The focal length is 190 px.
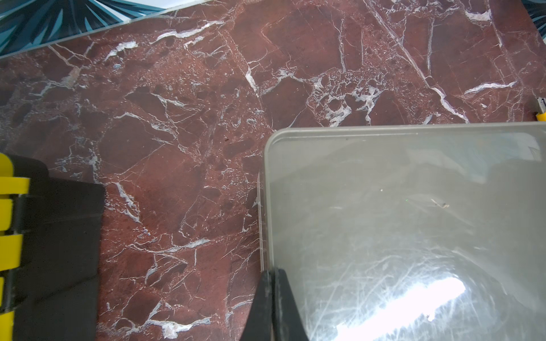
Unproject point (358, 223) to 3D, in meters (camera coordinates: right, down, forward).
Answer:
(0.053, 0.031, 0.118)

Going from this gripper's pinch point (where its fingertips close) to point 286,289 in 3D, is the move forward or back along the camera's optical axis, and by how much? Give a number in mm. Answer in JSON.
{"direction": "back", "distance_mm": 17}

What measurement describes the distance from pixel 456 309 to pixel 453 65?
46.2 centimetres

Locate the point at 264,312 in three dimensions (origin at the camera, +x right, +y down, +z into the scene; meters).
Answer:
(-0.003, 0.048, 0.068)

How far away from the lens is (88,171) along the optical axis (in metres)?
0.29

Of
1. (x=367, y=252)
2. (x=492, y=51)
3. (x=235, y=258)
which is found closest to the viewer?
(x=367, y=252)

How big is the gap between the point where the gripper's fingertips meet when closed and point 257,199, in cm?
21.5

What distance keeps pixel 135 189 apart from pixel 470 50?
2.231 feet

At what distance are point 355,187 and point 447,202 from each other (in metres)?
0.07

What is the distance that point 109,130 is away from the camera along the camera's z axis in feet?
0.99

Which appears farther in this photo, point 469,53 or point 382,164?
point 469,53

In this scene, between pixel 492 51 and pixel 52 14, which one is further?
pixel 492 51

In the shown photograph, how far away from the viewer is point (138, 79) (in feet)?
1.04

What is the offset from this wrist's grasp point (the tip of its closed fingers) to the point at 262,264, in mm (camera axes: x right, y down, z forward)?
(-16, 88, 199)

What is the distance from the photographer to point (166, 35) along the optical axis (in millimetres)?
332

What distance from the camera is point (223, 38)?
342mm

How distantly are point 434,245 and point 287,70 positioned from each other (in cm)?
31.9

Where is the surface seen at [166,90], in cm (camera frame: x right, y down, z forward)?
(-17.7, -12.2, 31.8)

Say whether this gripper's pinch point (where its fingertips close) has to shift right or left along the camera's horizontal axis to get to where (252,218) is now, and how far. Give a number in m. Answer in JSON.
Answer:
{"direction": "left", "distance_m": 0.031}

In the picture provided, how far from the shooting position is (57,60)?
0.31m

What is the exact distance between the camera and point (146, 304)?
0.897ft

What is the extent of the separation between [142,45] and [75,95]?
12.8 centimetres

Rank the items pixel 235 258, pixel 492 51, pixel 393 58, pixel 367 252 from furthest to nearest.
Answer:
pixel 492 51 > pixel 393 58 > pixel 235 258 > pixel 367 252

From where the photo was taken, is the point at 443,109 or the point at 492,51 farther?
the point at 492,51

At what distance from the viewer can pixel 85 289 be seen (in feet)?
0.79

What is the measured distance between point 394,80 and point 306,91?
177mm

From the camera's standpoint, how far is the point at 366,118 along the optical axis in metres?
0.35
